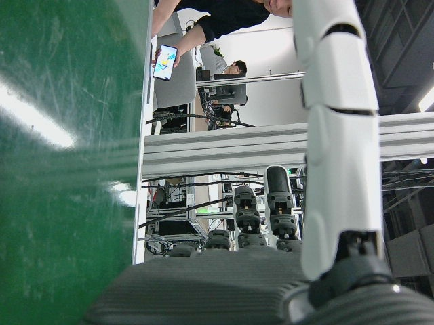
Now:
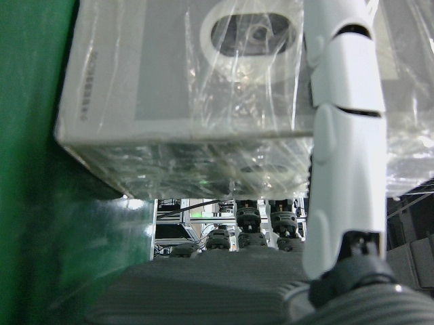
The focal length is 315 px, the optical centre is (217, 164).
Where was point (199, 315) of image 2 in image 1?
on the gripper
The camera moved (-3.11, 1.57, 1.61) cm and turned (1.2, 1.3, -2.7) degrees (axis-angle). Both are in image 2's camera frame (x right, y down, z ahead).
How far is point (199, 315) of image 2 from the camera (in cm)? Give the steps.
In image 1: it moves with the camera, so can't triangulate
Depth ≈ 7.7 cm
